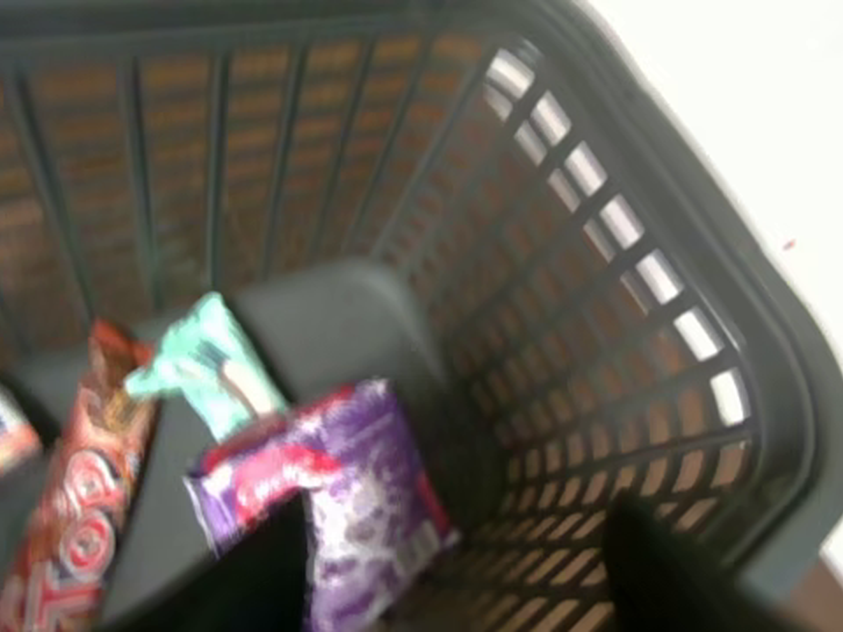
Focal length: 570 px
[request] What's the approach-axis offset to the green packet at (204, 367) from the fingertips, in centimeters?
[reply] 23.2 centimeters.
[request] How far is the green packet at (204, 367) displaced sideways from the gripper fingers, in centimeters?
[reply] Left 15.7 centimeters.
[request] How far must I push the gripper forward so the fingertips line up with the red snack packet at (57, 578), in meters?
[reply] 0.131 meters.
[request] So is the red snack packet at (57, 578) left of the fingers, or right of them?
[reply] Left.
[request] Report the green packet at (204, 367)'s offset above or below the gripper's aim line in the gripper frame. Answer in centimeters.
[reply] Down 11.2 centimeters.
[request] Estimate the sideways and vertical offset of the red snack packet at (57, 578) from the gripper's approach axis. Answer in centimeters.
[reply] Left 20.7 centimeters; down 17.8 centimeters.
